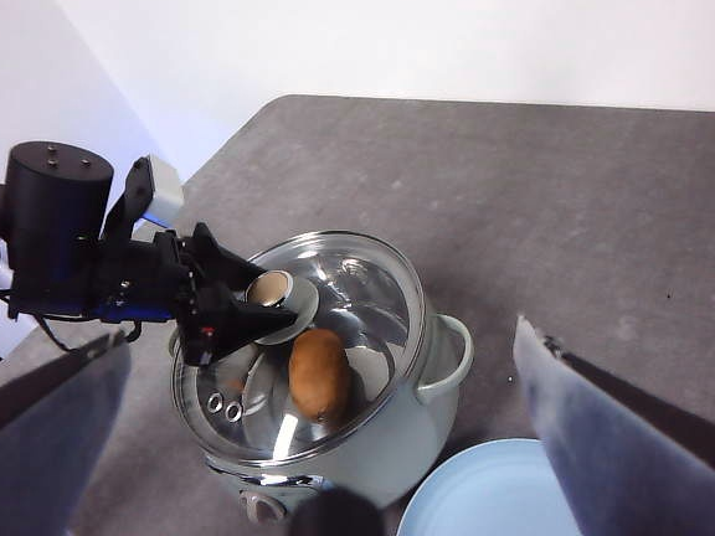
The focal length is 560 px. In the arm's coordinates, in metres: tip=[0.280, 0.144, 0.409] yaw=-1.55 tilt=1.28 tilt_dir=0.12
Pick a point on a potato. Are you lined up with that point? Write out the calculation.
Potato: at (319, 367)
Spot straight below the gripper: below the image
Gap right in the image ≈ -0.093 m
Gap up in the image ≈ 0.220 m
Image right, in the arm's axes = (cos(yaw), sin(yaw)) = (cos(-1.55), sin(-1.55)) = (0.021, -1.000)
Image up, in the arm's axes = (-sin(yaw), cos(yaw)) = (1.000, 0.021)
Move = gap right * image right + gap up * image up = -0.093 * (0.021, -1.000) + 0.220 * (1.000, 0.021) = (0.218, 0.098) m
Goal = tip + move = (0.280, 0.144) + (0.218, 0.098) = (0.498, 0.242) m
Length of the move = sqrt(0.218^2 + 0.098^2) = 0.239 m
Lined up (within 0.02 m)? 0.239 >= 0.02, so no
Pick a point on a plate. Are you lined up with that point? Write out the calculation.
Plate: at (498, 486)
Spot straight below the gripper: below the image
Gap right in the image ≈ 0.030 m
Gap up in the image ≈ 0.146 m
Image right, in the arm's axes = (cos(yaw), sin(yaw)) = (cos(-1.55), sin(-1.55)) = (0.021, -1.000)
Image up, in the arm's axes = (-sin(yaw), cos(yaw)) = (1.000, 0.021)
Move = gap right * image right + gap up * image up = 0.030 * (0.021, -1.000) + 0.146 * (1.000, 0.021) = (0.147, -0.027) m
Goal = tip + move = (0.280, 0.144) + (0.147, -0.027) = (0.427, 0.117) m
Length of the move = sqrt(0.147^2 + (-0.027)^2) = 0.149 m
Lined up (within 0.02 m)? 0.149 >= 0.02, so no
